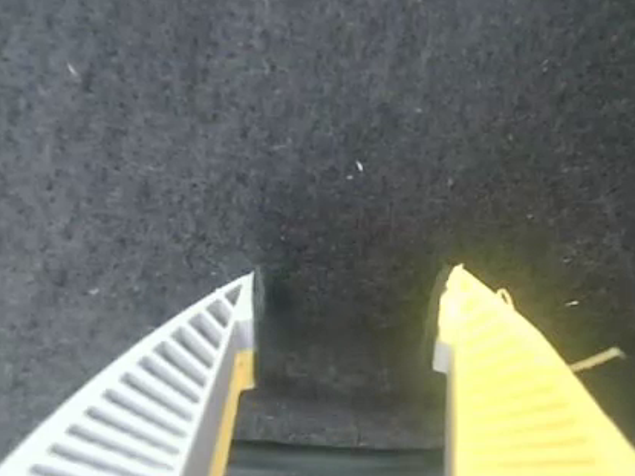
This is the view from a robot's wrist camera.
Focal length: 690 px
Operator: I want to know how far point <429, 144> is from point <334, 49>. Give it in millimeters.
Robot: 22 millimeters
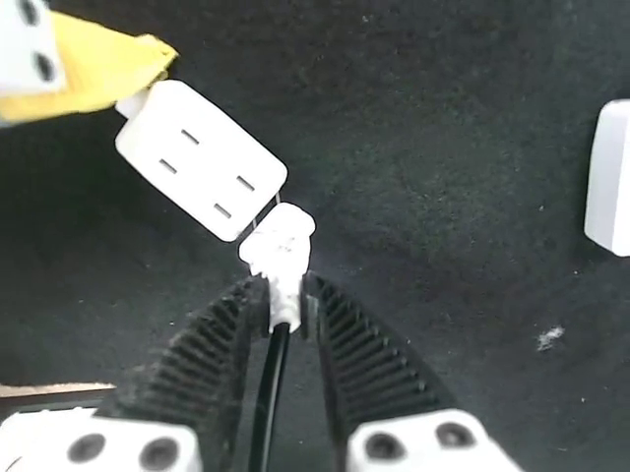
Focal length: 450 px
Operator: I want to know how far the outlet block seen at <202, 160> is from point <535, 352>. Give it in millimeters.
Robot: 156 millimeters
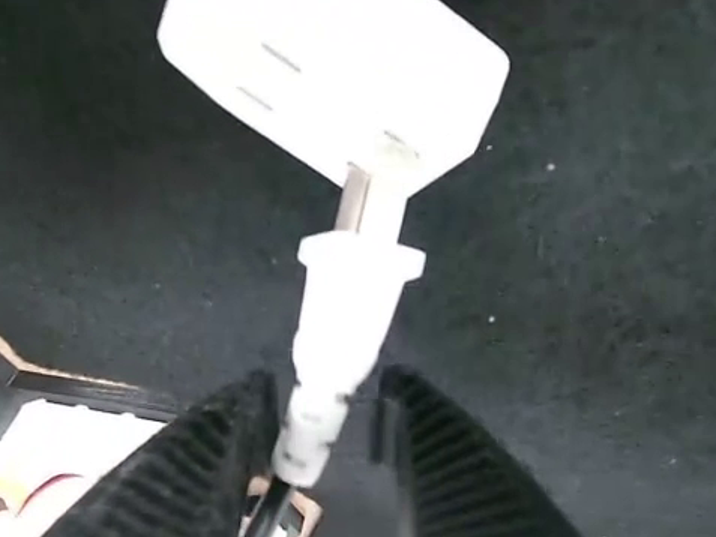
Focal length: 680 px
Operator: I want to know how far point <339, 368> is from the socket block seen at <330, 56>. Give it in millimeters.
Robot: 49 millimeters
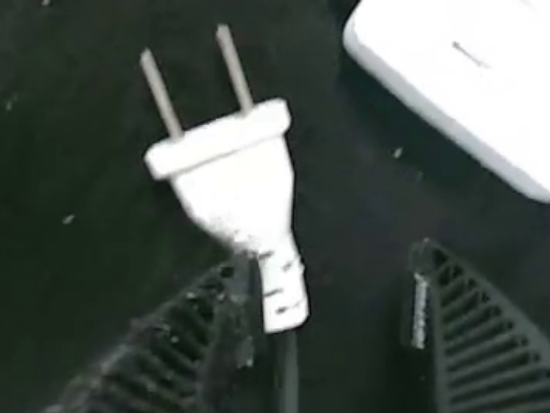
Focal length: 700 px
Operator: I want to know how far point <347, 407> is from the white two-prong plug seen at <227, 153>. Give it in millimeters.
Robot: 56 millimeters
